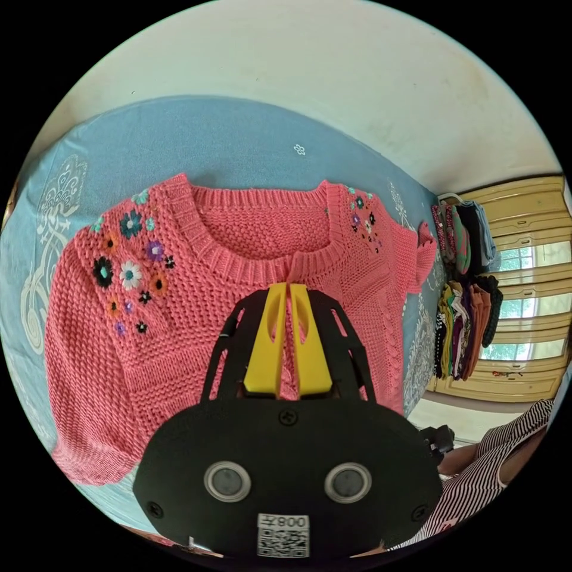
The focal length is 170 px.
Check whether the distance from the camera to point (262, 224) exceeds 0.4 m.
no
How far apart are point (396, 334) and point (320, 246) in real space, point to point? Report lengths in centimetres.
28.2
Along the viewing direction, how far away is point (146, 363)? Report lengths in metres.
0.123
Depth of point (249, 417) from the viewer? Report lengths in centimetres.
4.6
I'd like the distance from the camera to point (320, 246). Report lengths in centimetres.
24.7
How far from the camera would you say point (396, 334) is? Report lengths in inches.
13.3
